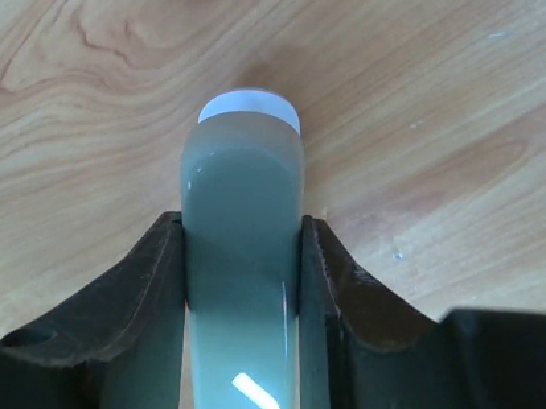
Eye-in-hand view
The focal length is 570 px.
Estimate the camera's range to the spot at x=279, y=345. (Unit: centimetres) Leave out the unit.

14.4

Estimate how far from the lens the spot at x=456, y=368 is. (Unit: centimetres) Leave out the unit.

4.2

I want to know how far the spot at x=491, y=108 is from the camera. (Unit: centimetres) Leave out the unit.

16.5

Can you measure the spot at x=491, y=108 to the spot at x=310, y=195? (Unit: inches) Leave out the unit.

2.4

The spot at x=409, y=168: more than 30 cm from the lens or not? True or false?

False

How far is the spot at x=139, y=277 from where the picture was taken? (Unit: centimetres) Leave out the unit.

10.2

